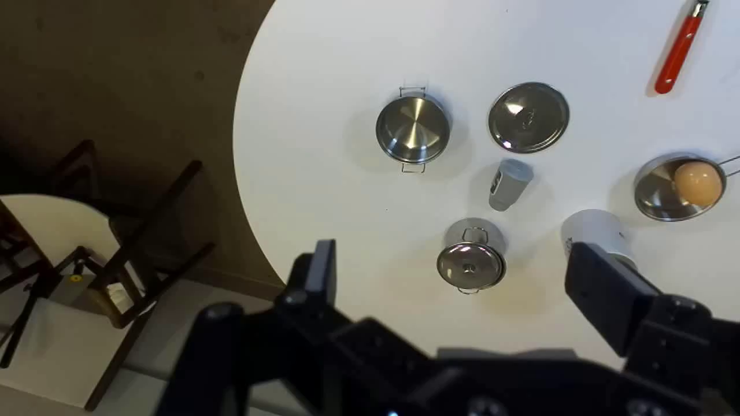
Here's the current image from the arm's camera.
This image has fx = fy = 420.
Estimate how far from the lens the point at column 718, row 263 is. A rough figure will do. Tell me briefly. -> From the lens, the point at column 718, row 263 is about 24 inches away.
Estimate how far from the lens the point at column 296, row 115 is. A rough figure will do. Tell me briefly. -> From the lens, the point at column 296, row 115 is about 25 inches away.
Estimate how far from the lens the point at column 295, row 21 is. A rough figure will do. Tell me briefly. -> From the lens, the point at column 295, row 21 is about 22 inches away.
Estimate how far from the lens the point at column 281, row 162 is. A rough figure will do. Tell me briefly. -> From the lens, the point at column 281, row 162 is about 28 inches away.
